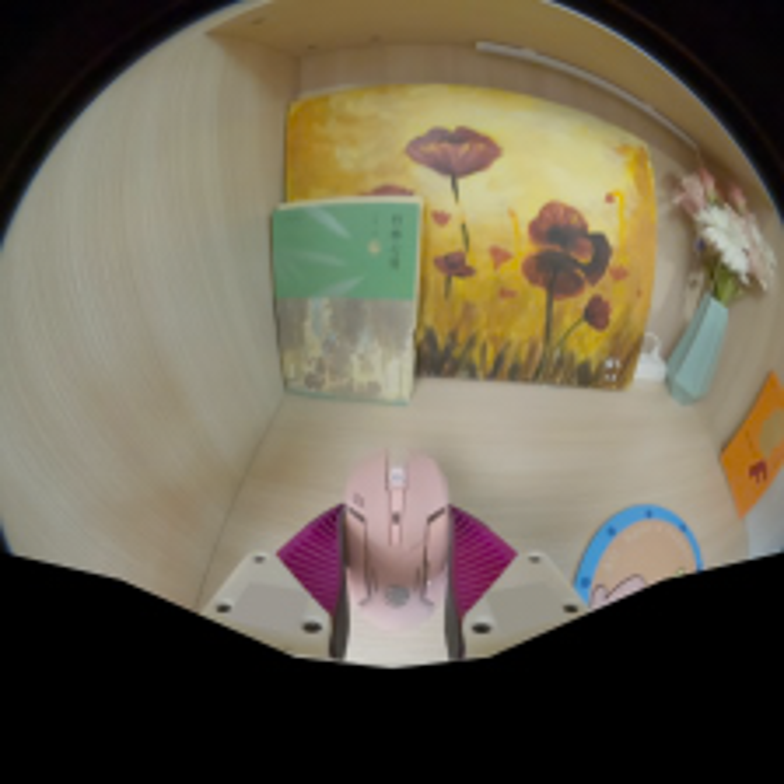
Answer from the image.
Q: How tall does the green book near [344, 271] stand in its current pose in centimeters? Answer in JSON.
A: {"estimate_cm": 22.8}
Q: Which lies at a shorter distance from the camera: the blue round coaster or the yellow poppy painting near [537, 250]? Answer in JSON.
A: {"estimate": "blue round coaster"}
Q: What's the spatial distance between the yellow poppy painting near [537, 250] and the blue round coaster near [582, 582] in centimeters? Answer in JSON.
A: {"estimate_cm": 35.6}
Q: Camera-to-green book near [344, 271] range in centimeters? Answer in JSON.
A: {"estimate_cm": 31.1}
